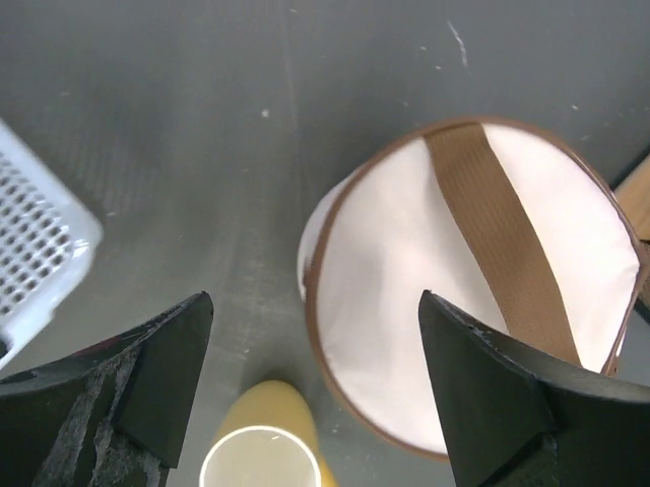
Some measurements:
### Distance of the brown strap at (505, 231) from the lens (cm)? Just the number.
18.0

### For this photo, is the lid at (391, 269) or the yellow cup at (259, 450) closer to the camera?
lid

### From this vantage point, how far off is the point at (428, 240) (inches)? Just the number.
7.2

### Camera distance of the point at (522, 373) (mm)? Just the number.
77

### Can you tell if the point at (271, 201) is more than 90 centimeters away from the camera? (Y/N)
N

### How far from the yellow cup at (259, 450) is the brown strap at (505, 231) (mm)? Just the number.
225

